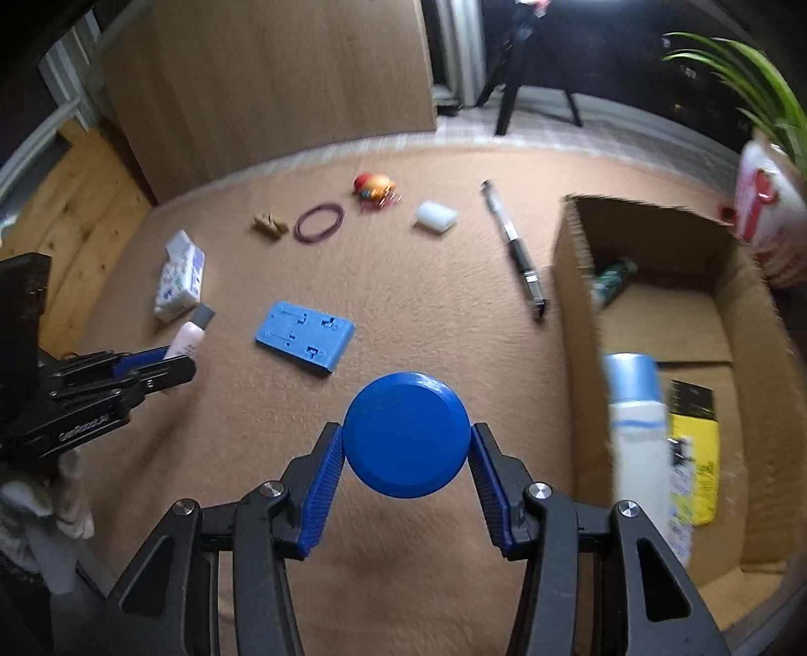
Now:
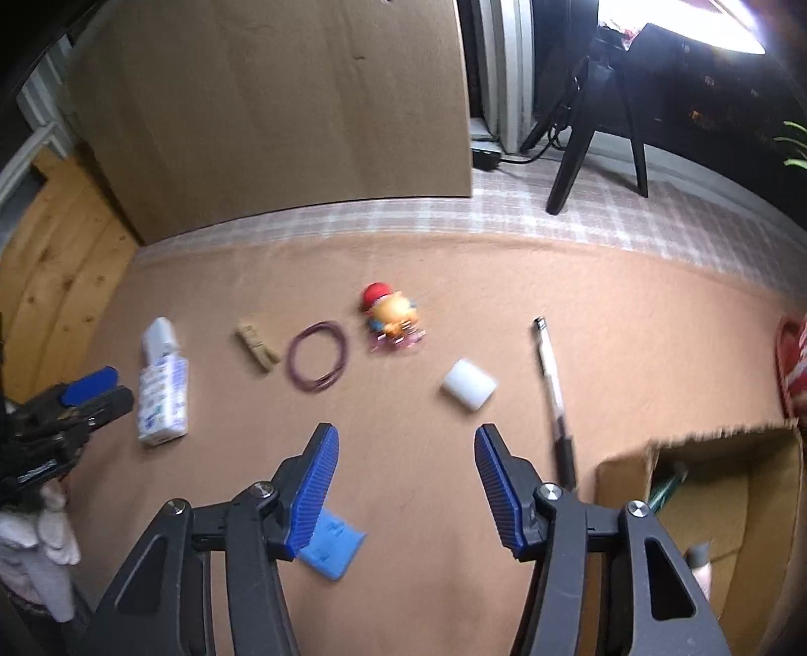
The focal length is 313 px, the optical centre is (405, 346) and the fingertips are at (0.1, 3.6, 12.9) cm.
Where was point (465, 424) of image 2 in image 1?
[435, 242]
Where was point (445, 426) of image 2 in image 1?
[420, 244]
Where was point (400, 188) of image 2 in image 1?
[381, 128]
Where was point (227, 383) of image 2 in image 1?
[242, 256]
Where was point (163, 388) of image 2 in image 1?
[184, 266]
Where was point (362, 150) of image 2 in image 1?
[352, 102]
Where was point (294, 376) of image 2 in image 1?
[300, 236]
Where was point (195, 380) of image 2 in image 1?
[212, 262]
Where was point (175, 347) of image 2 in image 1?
[195, 246]
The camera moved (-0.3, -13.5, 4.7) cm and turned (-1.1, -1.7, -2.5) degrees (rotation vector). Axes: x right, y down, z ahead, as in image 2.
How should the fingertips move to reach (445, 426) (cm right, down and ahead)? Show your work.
Match in image 1: (420, 244)
Lens distortion: small
With the camera's turn undone = (420, 244) rotated by (1.1, 1.7, 2.5) degrees = (434, 238)
Shift in y = 238 - 426 = -188 px
Pixels from centre = 238 - 346 = -108 px
Depth = (focal length * move down - pixels from centre * move ahead) / shift = (313 * (-13.5) - (-108) * 4.7) / (-188) = (-4225.5 - (-507.6)) / (-188) = -3717.9 / (-188) = 19.8 cm
Right of the camera ~ 2.6 cm
Down from the camera ~ 5.2 cm
From the fingertips = (right, down, depth) - fingertips = (2.6, 5.2, 19.8) - (0.1, 3.6, 12.9) = (2.5, 1.6, 6.9) cm
Between the fingers? no
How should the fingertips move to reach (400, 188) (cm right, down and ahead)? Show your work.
Match in image 1: (381, 128)
Lens distortion: too large to triangulate
Estimated depth ~ 28.4 cm
Right of the camera ~ -0.5 cm
Down from the camera ~ -15.8 cm
From the fingertips = (right, down, depth) - fingertips = (-0.5, -15.8, 28.4) - (0.1, 3.6, 12.9) = (-0.6, -19.4, 15.5) cm
Between the fingers? no
